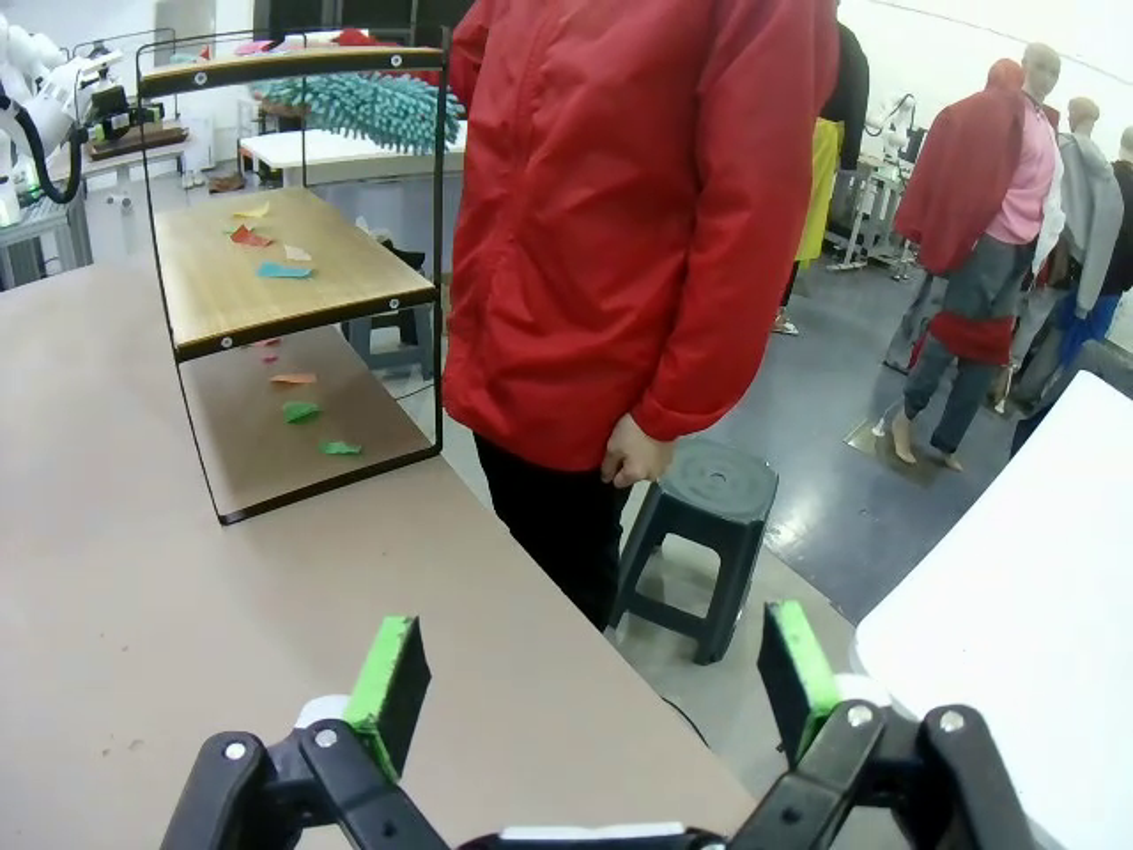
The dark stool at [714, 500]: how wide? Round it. 27 cm
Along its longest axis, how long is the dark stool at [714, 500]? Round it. 42 cm
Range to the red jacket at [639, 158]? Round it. 57 cm
